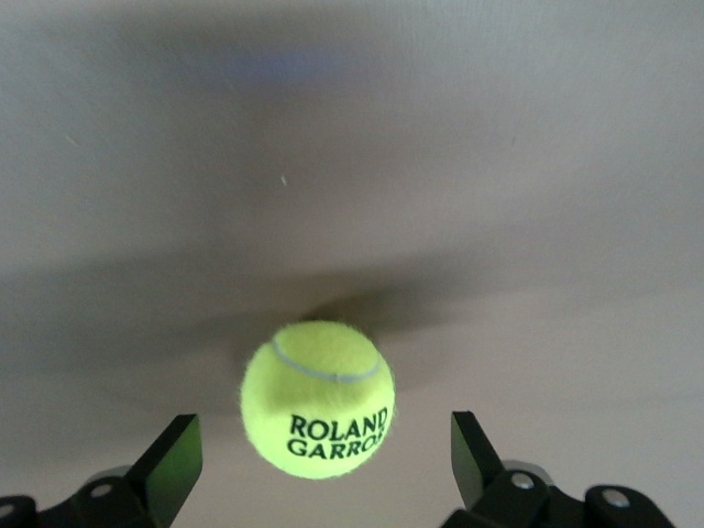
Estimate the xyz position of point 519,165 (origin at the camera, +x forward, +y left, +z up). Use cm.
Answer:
(17.8, -6.9, 4.2)

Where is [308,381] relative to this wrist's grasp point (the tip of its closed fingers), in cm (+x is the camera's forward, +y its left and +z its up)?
(0.3, 0.7, 1.4)

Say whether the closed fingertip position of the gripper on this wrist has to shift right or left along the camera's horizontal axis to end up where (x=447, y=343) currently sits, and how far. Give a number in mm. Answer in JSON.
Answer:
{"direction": "right", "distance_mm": 59}

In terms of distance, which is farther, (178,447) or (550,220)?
(550,220)

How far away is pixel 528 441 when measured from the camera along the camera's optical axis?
10.44 inches

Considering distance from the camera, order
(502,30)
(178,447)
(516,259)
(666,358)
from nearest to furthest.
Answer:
(178,447)
(502,30)
(516,259)
(666,358)

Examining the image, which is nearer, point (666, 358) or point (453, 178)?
point (453, 178)

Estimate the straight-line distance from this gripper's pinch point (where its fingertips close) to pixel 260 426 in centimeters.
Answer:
2.7

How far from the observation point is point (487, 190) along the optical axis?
18.3 centimetres

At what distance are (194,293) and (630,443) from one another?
0.927ft

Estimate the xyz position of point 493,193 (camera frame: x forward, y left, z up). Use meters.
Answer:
(0.183, -0.060, 0.031)

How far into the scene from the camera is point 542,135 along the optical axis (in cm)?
17.2

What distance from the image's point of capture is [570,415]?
25.6cm

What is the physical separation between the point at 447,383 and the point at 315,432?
99mm

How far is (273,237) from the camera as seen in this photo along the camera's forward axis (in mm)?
188

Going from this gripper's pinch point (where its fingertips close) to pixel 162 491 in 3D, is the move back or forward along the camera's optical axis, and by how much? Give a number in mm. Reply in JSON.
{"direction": "back", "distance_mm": 45}

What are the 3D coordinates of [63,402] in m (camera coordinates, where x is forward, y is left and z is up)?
(0.228, 0.158, -0.074)

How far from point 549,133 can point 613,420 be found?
19.1 cm

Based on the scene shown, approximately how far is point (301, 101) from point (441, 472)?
0.240 m

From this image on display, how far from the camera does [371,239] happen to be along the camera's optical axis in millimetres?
191

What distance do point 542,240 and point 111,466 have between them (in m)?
0.278

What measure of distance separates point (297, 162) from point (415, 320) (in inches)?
3.83

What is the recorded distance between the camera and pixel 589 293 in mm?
212

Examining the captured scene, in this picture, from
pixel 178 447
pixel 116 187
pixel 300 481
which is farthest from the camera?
pixel 300 481

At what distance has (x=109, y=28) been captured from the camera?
0.146 meters

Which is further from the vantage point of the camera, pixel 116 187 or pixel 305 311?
pixel 305 311

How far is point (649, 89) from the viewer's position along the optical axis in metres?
0.165
